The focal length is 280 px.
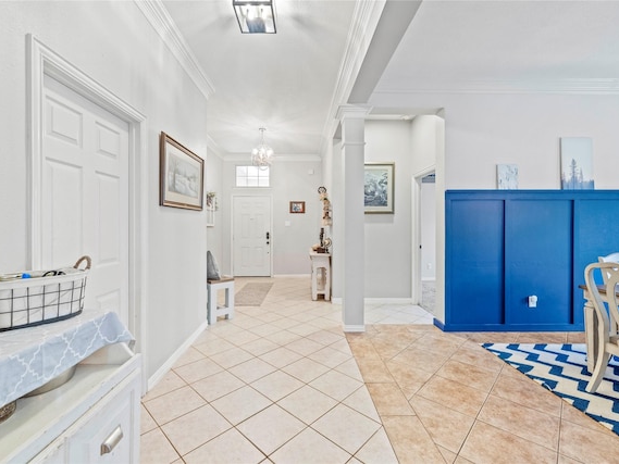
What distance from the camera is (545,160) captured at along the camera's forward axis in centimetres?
313

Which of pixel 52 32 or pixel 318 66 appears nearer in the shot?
pixel 52 32

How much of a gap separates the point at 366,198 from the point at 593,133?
2.56m

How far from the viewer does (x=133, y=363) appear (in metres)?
0.95

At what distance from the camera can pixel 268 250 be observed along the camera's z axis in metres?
6.42

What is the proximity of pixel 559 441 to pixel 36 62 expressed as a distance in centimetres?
304

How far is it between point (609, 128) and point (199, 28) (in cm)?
429

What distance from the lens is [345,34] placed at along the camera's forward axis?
2252mm

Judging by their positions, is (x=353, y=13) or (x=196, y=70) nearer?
(x=353, y=13)

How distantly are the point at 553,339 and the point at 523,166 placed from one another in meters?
1.82

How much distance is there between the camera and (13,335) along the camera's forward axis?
0.72m

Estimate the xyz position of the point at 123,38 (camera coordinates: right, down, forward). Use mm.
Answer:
(-1134, -1176, 1666)

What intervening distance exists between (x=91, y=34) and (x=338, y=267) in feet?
11.7

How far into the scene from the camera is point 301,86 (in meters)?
3.17

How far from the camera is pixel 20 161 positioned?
1024 millimetres

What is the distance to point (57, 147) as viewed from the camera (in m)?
1.28

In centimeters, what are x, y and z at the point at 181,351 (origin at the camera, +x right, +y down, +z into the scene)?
(-113, 106, 242)

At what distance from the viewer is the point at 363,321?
3152mm

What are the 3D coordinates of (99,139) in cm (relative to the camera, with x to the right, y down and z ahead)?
(-122, -53, 158)

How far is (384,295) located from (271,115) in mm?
3123

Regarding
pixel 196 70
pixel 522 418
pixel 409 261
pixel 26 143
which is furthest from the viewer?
pixel 409 261

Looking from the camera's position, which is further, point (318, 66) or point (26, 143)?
point (318, 66)

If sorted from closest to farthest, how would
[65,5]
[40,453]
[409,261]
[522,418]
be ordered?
[40,453] < [65,5] < [522,418] < [409,261]
